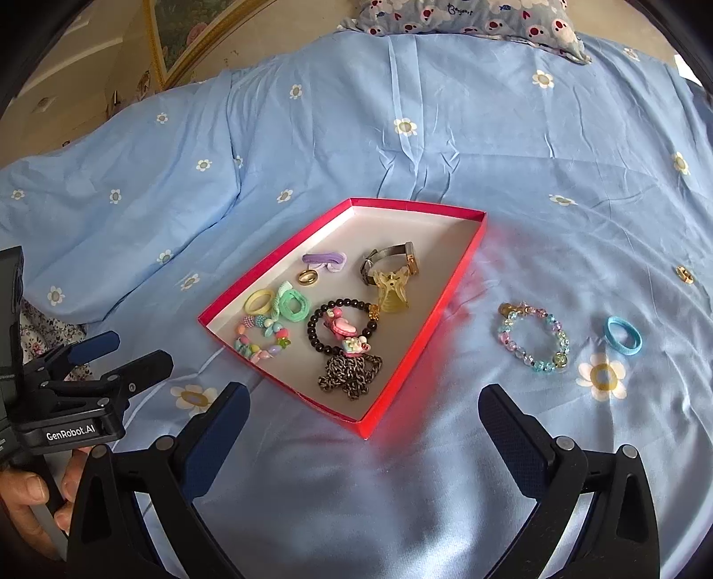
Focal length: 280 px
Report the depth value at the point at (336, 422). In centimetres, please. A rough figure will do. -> 16
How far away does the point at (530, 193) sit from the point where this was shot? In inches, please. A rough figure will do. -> 14
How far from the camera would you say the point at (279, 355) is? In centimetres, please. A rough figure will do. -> 23
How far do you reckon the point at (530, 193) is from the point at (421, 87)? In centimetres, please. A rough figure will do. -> 32
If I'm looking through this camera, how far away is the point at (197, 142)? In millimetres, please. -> 642
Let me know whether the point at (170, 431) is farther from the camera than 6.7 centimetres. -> yes
